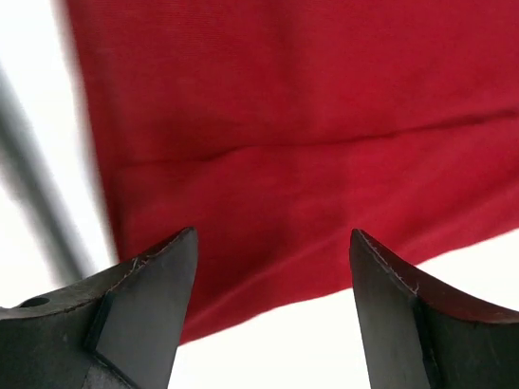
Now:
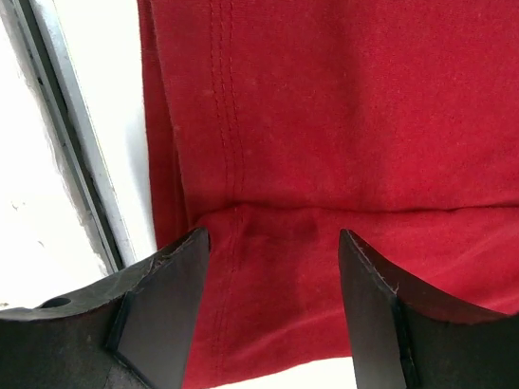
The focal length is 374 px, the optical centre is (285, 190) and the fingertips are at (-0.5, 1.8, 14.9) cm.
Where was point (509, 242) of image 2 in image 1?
[447, 165]
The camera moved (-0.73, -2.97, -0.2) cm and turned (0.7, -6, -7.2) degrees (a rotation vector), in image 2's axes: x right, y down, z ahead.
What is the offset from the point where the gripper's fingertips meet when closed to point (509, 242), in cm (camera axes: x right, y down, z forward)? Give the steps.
Match in image 1: (447, 165)
Lens distortion: small
Without the rotation = (447, 165) rotated by (-0.7, 6, 7.2) degrees = (497, 192)
Parallax in y = 192 - 242 = -50 px
Pixels from centre = 192 - 190 = 2 px
Depth = (focal length * move down - pixels from centre * move ahead) / parallax = (374 * (-2.97) - 2 * (-0.2)) / (-50) = (-1110.78 - (-0.4)) / (-50) = -1110.38 / (-50) = 22.2 cm
Right of the camera = (x - centre x) * depth / focal length = (509 - 285) * 22.2 / 374 = 13.3 cm
Down from the camera = (y - centre y) * depth / focal length = (242 - 190) * 22.2 / 374 = 3.1 cm
From the fingertips = (right, down, depth) - fingertips = (13.3, 3.1, 22.2) - (-0.5, 1.8, 14.9) = (13.8, 1.3, 7.3) cm
Between the fingers? no
